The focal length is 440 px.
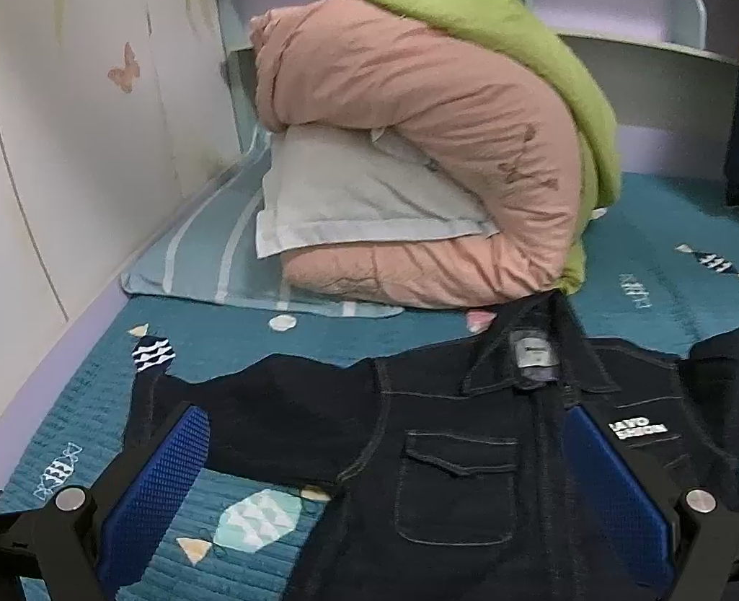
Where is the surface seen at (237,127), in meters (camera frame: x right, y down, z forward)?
(-0.363, -0.467, 1.102)

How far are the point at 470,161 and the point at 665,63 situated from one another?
0.827 m

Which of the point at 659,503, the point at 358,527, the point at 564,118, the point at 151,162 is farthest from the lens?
the point at 151,162

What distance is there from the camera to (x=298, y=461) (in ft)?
1.434

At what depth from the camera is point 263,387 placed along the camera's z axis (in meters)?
0.493

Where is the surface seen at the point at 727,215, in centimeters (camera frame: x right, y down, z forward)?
(89.7, -20.4, 82.4)

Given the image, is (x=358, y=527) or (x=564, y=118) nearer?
(x=358, y=527)

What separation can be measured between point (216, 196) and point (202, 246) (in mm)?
161

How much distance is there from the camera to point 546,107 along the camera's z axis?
21.40 inches

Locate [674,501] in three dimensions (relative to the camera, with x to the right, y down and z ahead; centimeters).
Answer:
(5.8, 4.0, 6.4)

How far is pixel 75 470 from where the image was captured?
43.4 cm

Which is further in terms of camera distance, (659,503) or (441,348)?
(441,348)

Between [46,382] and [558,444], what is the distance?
0.678 metres

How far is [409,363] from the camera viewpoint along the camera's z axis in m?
0.572

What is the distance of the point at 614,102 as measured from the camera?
3.141 ft

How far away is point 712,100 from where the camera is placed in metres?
0.867

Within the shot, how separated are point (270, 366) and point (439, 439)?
208mm

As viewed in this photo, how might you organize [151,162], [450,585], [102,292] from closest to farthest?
[450,585], [102,292], [151,162]

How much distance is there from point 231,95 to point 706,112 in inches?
52.28

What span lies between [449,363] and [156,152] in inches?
27.09

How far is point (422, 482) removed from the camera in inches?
16.46

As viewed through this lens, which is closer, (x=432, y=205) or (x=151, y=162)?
(x=432, y=205)

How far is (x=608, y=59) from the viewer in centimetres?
89.1
